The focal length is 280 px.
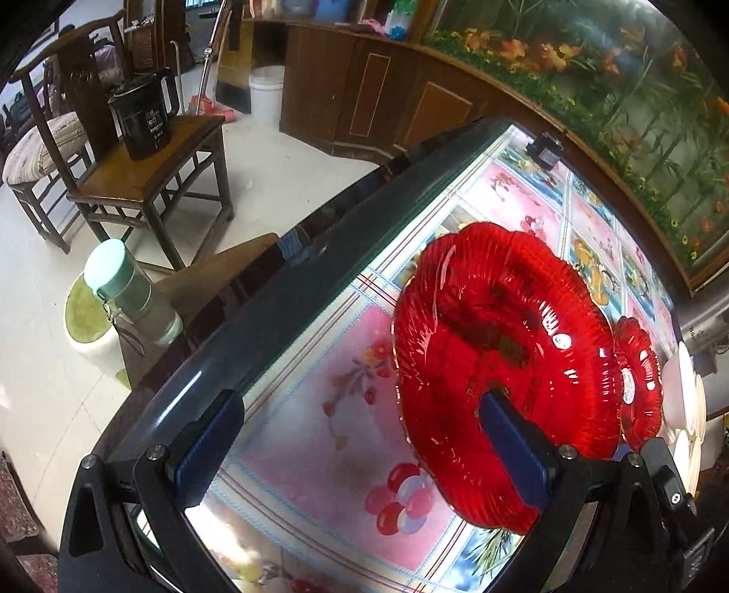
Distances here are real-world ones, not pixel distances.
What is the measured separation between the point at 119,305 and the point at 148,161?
20.27 inches

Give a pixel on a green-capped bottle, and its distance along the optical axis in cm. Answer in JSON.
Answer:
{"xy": [131, 293], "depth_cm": 22.2}

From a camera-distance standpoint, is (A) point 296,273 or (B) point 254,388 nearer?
(B) point 254,388

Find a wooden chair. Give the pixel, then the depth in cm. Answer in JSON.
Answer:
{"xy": [149, 178], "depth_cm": 45.7}

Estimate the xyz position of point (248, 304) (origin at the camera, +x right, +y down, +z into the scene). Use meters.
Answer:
(-0.062, 0.004, 0.143)

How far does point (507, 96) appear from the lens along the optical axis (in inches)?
32.88

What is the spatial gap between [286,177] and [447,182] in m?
1.154

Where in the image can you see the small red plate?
(639, 380)

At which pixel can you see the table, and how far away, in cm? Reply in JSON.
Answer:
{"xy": [291, 329], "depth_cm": 14.4}

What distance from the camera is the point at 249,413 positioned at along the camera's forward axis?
0.116 m

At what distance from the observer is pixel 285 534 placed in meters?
0.090

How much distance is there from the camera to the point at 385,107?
111.5cm

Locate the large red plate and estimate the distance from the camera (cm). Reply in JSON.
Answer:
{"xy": [497, 366], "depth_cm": 17.2}

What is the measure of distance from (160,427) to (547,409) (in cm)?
24.3

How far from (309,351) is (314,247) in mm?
69

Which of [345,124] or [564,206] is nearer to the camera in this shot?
[564,206]

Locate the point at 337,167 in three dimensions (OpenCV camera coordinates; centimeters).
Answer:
(-14.2, -68.5, 138.5)

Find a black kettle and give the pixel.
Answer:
(143, 118)

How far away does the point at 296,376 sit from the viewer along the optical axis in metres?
0.132

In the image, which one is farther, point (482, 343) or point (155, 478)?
point (482, 343)

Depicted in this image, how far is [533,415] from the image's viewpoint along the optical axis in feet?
0.526

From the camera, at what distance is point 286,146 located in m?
1.372

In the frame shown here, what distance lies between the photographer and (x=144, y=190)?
44.3 cm
